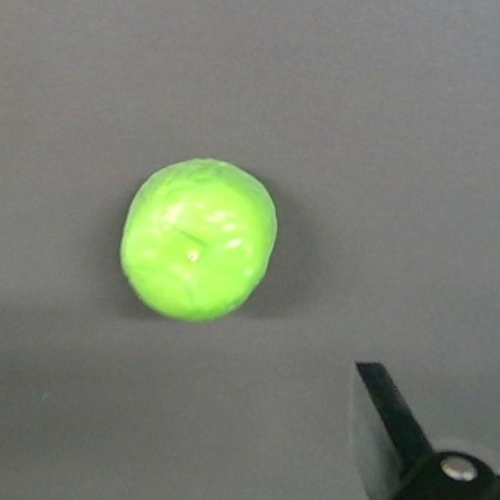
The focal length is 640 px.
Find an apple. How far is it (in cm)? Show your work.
Position in the image: (198, 240)
Endpoints: (172, 316), (223, 161)
Apparent size = √((223 - 172)² + (316 - 161)²) = 163 px
True size ≈ 7.6 cm
Depth = focal length × true size / apparent size = 640 × 7.6 / 163 = 29.8 cm
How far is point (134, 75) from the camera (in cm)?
33.7
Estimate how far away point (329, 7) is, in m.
0.328
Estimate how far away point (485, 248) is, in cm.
33.6
